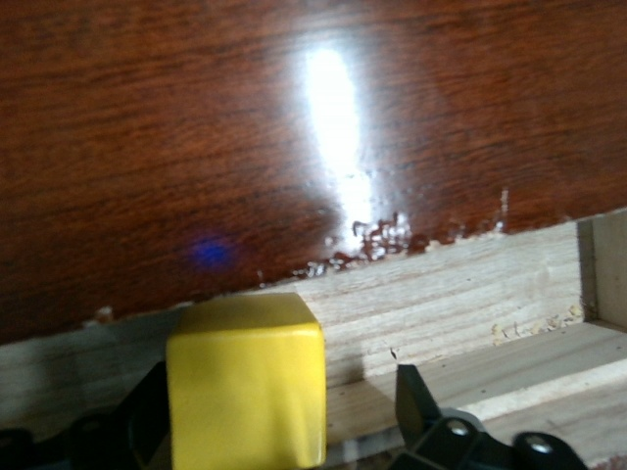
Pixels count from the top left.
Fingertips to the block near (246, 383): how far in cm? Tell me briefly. The block near (246, 383) is 5.7 centimeters away.
